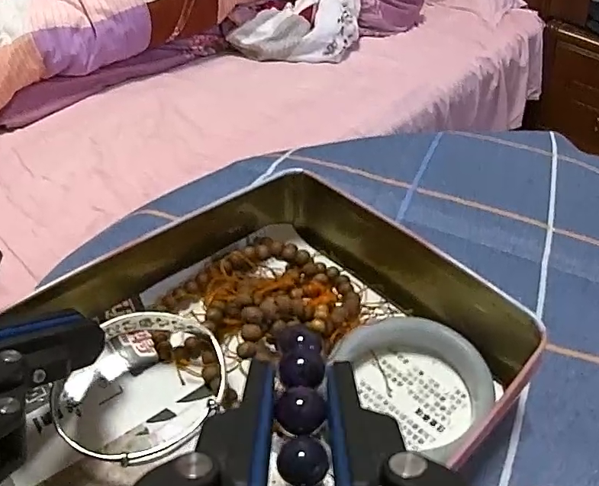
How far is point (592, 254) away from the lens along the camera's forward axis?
0.245m

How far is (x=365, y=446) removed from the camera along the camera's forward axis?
0.078 metres

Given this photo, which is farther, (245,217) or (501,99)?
(501,99)

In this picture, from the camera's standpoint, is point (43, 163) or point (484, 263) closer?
point (484, 263)

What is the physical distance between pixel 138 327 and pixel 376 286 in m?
0.116

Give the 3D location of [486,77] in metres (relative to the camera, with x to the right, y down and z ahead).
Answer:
(0.444, -0.396, 1.001)

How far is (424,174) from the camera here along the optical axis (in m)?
0.302

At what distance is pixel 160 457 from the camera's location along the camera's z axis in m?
0.162

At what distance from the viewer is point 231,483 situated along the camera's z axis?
0.071 m

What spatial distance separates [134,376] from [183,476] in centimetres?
13.3

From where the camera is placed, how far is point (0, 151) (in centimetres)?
68.2

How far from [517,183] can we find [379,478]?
10.74 inches

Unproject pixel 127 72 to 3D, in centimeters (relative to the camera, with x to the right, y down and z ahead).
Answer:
(-34.3, -34.5, 85.2)

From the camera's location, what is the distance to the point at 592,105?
1.351 metres

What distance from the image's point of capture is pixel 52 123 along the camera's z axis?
74.0cm

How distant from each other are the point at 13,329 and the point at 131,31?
81.3cm

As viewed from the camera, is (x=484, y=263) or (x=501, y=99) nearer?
(x=484, y=263)

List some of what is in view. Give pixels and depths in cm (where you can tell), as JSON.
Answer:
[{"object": "printed paper", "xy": [423, 393], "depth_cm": 18.7}, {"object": "silver bangle", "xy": [145, 454]}]
